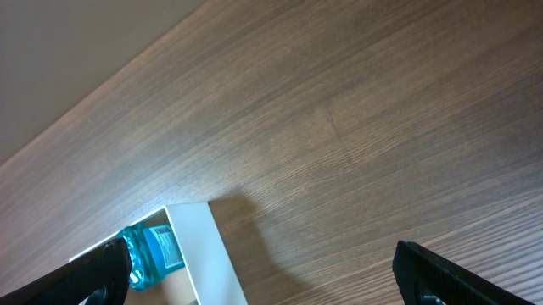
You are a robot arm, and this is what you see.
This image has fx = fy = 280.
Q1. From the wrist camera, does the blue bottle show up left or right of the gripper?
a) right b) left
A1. b

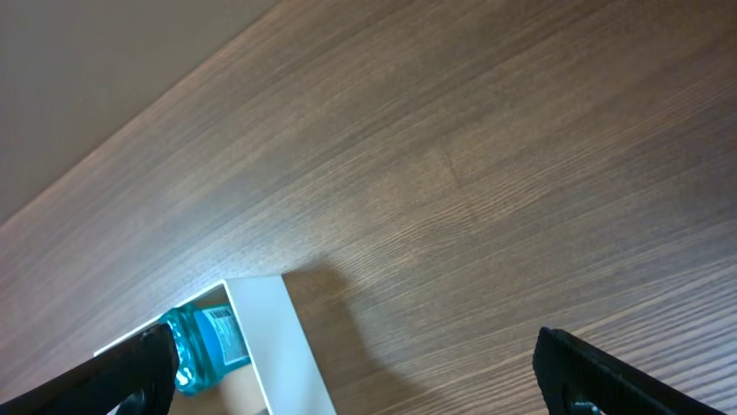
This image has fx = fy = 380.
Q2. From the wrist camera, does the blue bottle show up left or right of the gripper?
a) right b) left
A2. b

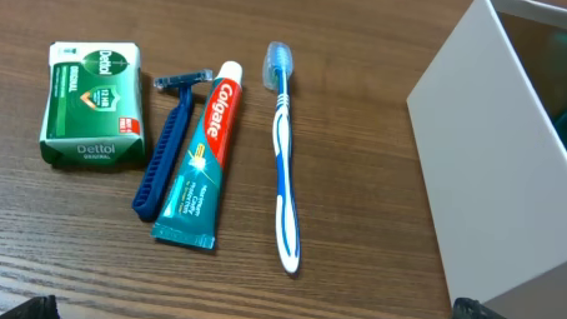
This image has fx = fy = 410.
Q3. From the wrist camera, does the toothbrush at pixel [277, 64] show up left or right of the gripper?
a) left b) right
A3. b

